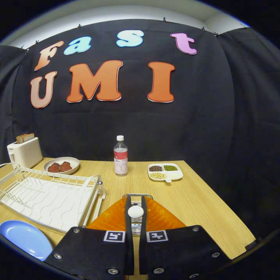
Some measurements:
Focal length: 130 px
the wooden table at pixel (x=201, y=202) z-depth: 13 in
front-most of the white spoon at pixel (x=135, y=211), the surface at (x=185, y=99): The white spoon at pixel (x=135, y=211)
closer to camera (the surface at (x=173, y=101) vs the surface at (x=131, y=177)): The surface at (x=131, y=177)
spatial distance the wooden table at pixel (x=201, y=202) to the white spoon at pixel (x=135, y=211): 14 in
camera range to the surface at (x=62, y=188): 15 in
